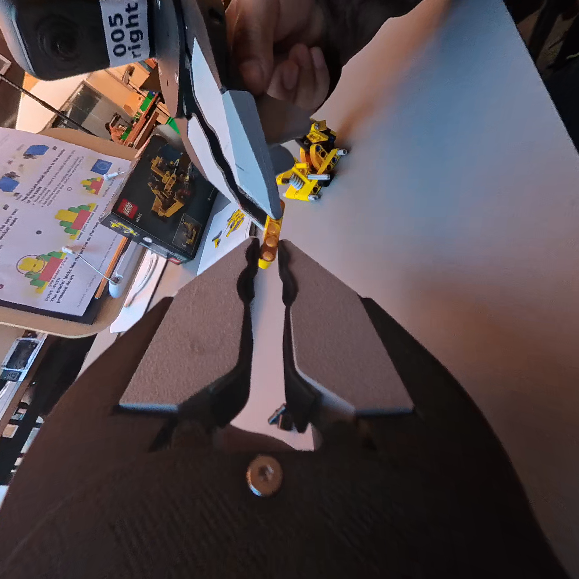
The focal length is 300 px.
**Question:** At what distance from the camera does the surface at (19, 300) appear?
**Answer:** 34.0 centimetres

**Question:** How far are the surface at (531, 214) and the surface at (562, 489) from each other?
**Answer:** 10.6 centimetres

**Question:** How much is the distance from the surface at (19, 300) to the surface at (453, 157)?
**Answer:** 46.6 centimetres

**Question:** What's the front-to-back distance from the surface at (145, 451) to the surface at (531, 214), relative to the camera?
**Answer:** 8.4 centimetres

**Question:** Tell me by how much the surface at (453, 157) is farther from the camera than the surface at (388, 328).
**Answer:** 9.5 centimetres

